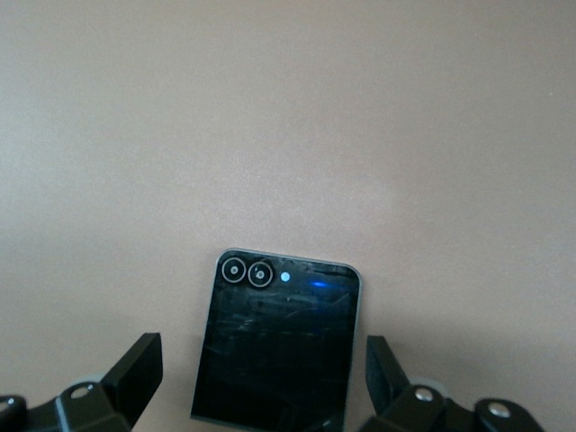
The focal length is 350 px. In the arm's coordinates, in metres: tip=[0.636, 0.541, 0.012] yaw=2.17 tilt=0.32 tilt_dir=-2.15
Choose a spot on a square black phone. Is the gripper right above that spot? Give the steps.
Square black phone: at (276, 355)
Where the gripper would land: (269, 341)
Error right in the picture ≈ 0.003 m
Error up in the picture ≈ -0.007 m
Picture right, in the arm's axes = (cos(yaw), sin(yaw)) = (cos(2.17), sin(2.17)) = (-0.564, 0.826)
Picture up, in the arm's axes = (-sin(yaw), cos(yaw)) = (-0.826, -0.564)
Move = error right · picture right + error up · picture up = 0.003 · (-0.564, 0.826) + (-0.007) · (-0.826, -0.564) = (0.004, 0.006) m
Goal = tip + move = (0.636, 0.541) + (0.004, 0.006) = (0.640, 0.547) m
Length of the move = √(0.004² + 0.006²) = 0.007 m
Lined up (within 0.02 m)? 0.007 < 0.02, so yes
